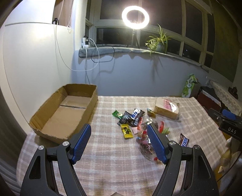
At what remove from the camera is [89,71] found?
75.4cm

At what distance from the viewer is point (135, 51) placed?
2.211 ft

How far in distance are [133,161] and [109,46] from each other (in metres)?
1.47

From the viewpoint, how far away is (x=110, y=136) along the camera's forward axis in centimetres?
25.2

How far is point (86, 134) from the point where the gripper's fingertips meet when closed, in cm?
5.2

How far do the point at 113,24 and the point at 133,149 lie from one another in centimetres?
154.4

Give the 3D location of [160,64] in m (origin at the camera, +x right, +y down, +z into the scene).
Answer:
(0.372, -0.328, 0.745)

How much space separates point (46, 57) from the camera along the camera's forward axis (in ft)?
1.04

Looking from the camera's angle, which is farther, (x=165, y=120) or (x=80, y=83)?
(x=80, y=83)

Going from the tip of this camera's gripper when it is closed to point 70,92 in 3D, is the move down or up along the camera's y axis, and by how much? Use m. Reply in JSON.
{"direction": "up", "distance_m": 0.072}

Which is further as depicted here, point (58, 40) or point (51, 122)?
point (58, 40)

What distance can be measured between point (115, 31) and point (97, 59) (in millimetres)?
884

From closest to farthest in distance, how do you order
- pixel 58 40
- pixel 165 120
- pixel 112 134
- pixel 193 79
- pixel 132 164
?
1. pixel 132 164
2. pixel 112 134
3. pixel 165 120
4. pixel 58 40
5. pixel 193 79

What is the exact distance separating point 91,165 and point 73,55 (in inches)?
30.49

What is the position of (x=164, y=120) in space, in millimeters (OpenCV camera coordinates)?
(169, 76, 311)

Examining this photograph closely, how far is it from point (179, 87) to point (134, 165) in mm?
997

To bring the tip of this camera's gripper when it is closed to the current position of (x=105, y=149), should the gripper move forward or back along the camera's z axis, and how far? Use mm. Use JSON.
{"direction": "forward", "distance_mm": 85}

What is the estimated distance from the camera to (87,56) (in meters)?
0.67

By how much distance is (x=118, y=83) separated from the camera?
32.99 inches

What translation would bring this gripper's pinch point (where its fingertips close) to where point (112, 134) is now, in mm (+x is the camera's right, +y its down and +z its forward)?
(-19, 67, 128)

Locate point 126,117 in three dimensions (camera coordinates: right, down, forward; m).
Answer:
(0.024, 0.055, 0.288)

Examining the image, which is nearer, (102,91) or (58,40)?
(58,40)

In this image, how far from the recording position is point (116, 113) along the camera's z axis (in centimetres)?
32.8

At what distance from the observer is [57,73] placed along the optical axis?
1.483 ft

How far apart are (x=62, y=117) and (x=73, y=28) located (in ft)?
2.28

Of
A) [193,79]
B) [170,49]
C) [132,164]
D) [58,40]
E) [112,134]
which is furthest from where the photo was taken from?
[170,49]

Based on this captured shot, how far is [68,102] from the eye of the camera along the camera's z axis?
0.36 meters
